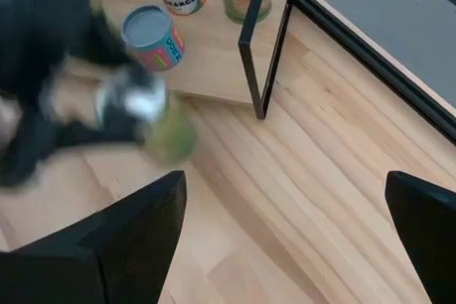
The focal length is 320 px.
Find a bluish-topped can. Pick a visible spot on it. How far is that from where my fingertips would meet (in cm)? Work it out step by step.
Where the fingertips would meet: at (292, 182), depth ≈ 10.9 cm
Bluish-topped can: at (151, 37), depth ≈ 39.8 cm
Ahead = object depth − fingertip depth = 39.8 − 10.9 = 28.9 cm
Right of the fingertips ≈ -14.5 cm
Down from the fingertips ≈ -13.0 cm
Distance = √(ahead² + right² + down²) = √(28.9² + (-14.5)² + (-13.0)²) = 34.8 cm
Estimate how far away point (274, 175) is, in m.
0.424
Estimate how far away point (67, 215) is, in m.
0.429
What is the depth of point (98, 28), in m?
0.271
